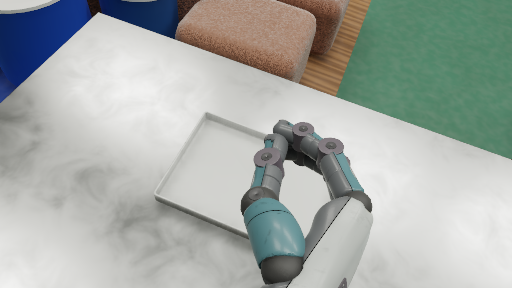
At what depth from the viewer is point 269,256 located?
0.805 ft

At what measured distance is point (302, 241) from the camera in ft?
0.828

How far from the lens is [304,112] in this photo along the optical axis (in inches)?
28.47

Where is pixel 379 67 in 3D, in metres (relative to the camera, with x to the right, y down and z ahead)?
(0.667, -0.413, 2.080)

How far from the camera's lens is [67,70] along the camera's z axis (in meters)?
0.722

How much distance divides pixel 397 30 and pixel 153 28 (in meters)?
1.461

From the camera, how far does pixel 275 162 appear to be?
0.312 meters

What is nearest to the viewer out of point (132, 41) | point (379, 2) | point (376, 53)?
point (132, 41)

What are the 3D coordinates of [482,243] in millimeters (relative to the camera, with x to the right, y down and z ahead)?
(357, 157, 607)

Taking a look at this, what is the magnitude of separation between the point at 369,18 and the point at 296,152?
2.203 metres

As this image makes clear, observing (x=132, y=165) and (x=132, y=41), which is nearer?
(x=132, y=165)

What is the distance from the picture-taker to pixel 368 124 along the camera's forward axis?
2.370ft

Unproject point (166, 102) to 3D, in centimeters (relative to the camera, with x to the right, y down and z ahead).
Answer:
(-16.3, -7.6, 70.3)

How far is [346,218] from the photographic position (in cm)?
26.0

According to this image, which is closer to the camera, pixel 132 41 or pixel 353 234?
pixel 353 234

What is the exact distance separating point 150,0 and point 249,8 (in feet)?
1.222

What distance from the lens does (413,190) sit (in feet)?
2.131

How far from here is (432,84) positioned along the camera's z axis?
80.55 inches

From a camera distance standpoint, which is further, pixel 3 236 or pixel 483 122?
pixel 483 122

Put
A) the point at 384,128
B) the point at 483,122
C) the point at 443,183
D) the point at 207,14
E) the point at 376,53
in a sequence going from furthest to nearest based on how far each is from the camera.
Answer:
1. the point at 376,53
2. the point at 483,122
3. the point at 207,14
4. the point at 384,128
5. the point at 443,183

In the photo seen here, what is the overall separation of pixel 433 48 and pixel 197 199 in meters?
2.068

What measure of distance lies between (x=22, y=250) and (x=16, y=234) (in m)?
0.027

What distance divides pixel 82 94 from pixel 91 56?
98 millimetres
